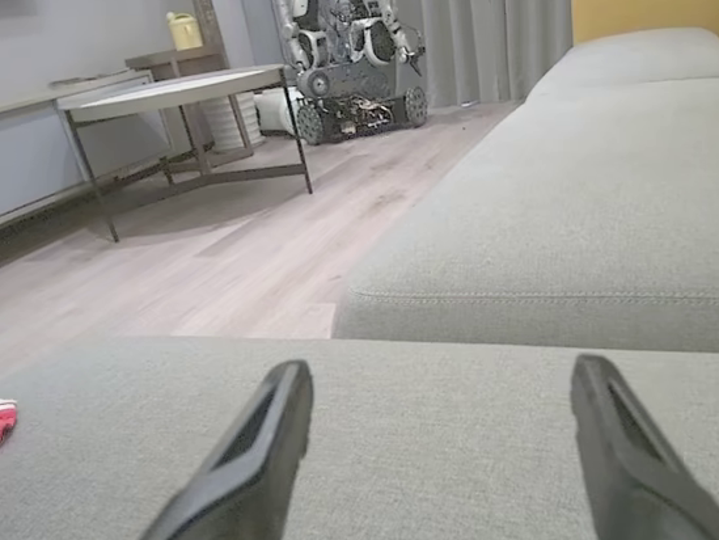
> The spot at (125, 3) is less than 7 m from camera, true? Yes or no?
yes
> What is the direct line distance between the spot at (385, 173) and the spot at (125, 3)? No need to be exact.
1.6 m
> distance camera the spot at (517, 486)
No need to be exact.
0.3 m
